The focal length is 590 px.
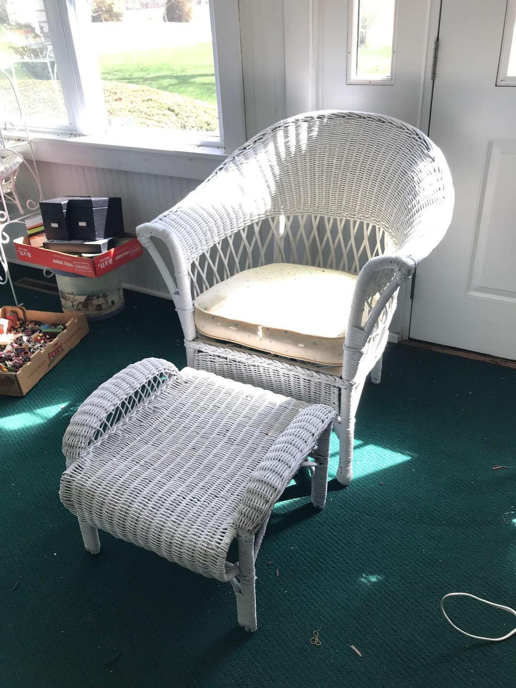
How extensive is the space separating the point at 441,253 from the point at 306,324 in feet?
2.66

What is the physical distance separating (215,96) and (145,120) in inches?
14.9

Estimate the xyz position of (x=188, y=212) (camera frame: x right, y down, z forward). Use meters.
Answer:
(-0.20, -0.38, 1.73)

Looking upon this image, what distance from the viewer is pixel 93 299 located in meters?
2.56

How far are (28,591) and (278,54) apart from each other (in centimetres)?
180

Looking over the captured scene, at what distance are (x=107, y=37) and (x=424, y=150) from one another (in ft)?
5.03

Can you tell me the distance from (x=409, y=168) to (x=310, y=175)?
377mm

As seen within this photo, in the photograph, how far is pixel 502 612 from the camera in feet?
4.34

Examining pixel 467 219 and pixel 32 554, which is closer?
pixel 32 554

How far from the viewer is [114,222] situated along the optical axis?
2.51 meters

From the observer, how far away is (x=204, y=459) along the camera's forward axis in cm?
137

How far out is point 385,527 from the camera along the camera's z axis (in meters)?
1.55

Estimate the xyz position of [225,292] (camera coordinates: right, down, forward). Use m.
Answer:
(-0.10, -0.15, 1.74)

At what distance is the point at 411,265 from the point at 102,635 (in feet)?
3.47

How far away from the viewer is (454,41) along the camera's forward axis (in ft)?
5.89

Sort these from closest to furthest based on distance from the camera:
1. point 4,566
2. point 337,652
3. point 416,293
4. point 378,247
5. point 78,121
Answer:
point 337,652, point 4,566, point 378,247, point 416,293, point 78,121

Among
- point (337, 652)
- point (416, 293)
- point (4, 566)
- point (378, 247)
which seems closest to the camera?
point (337, 652)

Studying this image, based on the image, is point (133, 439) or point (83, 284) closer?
point (133, 439)

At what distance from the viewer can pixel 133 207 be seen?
2674mm

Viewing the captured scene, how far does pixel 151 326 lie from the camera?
2559mm

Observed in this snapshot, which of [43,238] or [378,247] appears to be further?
[43,238]

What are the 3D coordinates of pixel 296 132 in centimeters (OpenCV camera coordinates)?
(12, -68, 190)

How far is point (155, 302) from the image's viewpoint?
9.04 ft
